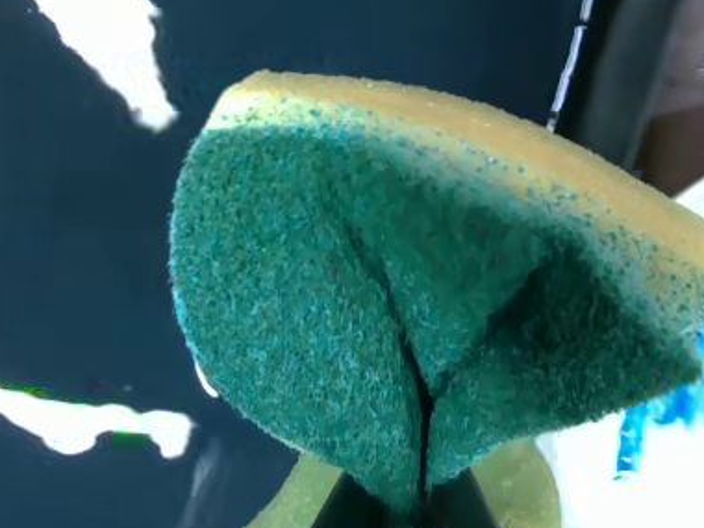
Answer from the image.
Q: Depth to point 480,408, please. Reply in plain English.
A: It's about 2.9in away.
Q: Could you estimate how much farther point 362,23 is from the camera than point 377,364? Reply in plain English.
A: About 3.0in further away.
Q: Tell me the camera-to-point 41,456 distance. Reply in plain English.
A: Point 41,456 sits about 7.3in away.
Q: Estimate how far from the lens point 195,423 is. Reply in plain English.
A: 7.2in from the camera.
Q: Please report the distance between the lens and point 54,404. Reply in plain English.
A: Looks like 7.1in.
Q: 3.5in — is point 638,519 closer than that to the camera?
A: no
